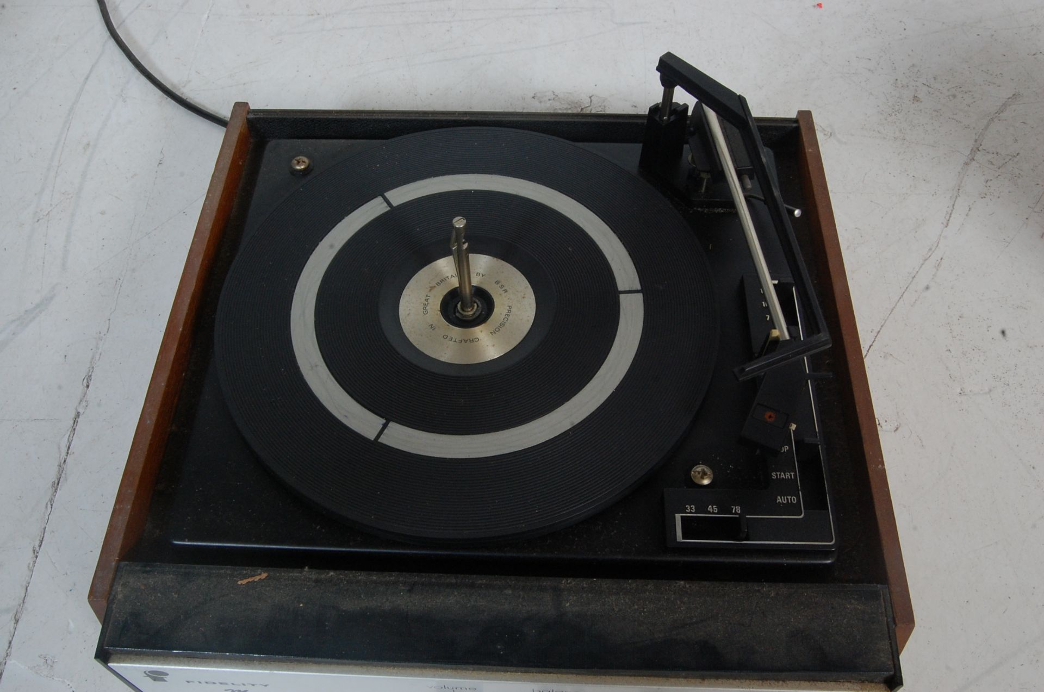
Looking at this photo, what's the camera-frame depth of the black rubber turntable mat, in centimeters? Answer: 71.0
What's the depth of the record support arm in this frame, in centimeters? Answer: 70.3
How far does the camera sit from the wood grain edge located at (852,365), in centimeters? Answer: 74.2
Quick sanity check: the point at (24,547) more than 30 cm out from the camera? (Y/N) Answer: Y
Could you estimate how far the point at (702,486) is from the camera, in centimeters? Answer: 69.4
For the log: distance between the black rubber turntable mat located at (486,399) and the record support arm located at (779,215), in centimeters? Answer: 17.3
